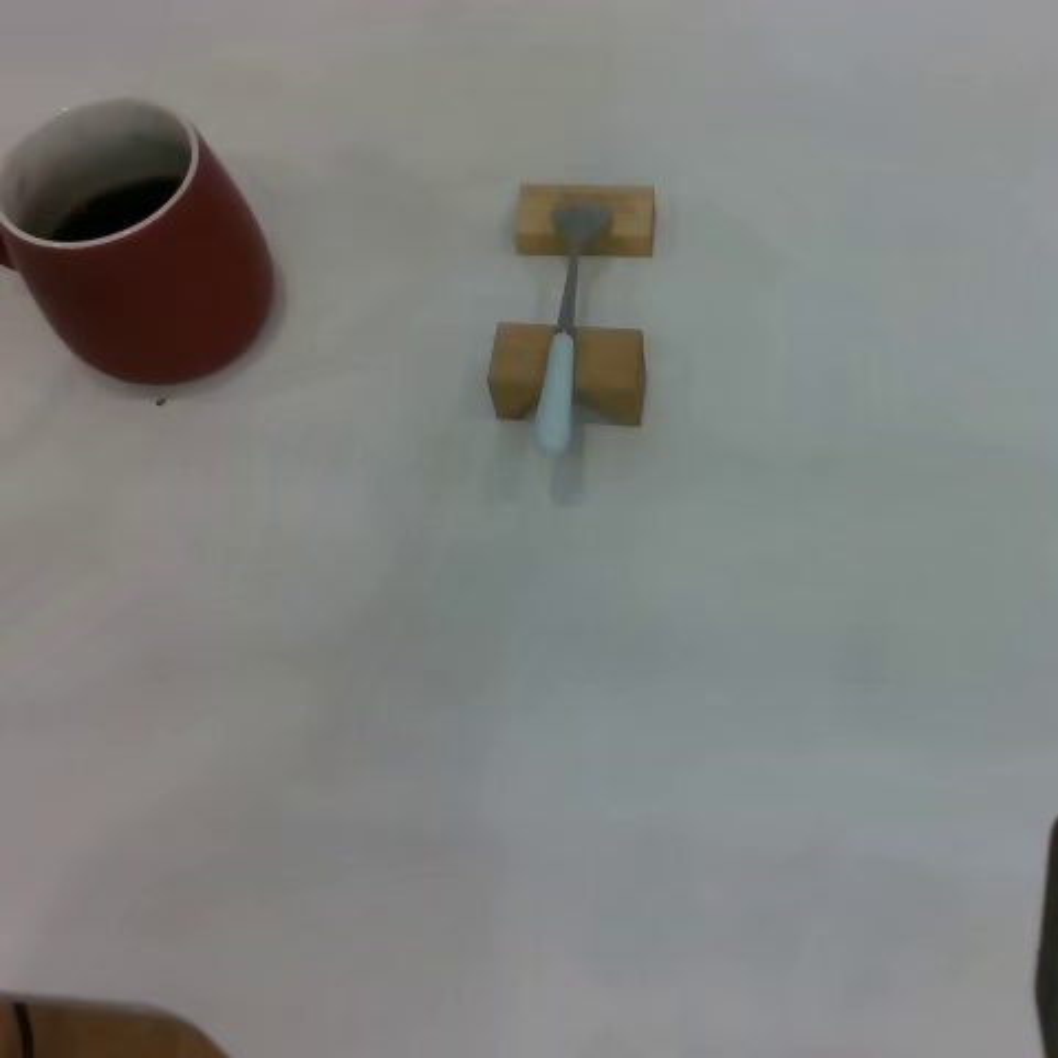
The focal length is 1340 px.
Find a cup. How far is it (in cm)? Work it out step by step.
Location: (137, 243)
Opposite edges: (42, 312), (231, 174)
Apparent size = √((231 - 42)² + (312 - 174)²) = 234 px
Real size ≈ 9.1 cm
Depth = focal length × real size / apparent size = 1340 × 9.1 / 234 = 52.1 cm
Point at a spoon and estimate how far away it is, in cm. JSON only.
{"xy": [560, 364], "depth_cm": 53.3}
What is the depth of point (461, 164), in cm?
62.7
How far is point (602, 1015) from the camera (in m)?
0.44
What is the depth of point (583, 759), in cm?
48.4
